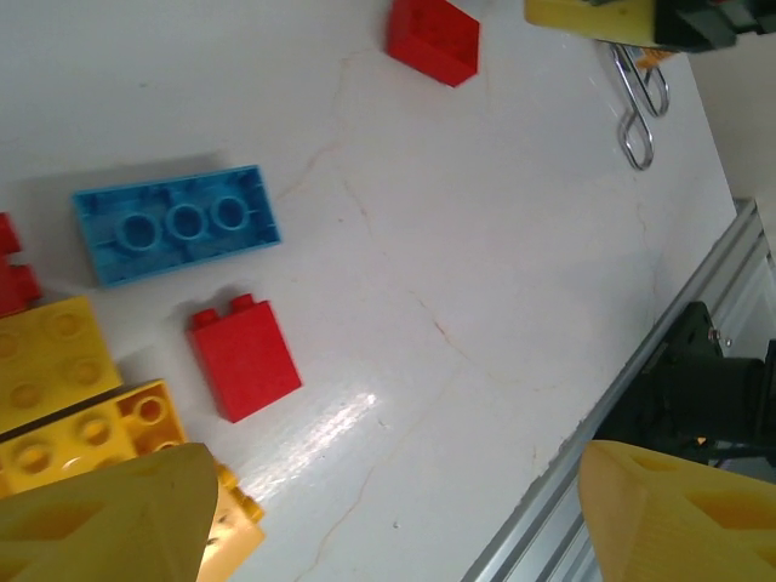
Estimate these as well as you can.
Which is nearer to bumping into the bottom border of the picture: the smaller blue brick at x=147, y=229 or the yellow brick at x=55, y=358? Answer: the yellow brick
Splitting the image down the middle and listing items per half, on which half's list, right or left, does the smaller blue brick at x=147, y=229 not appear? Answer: right
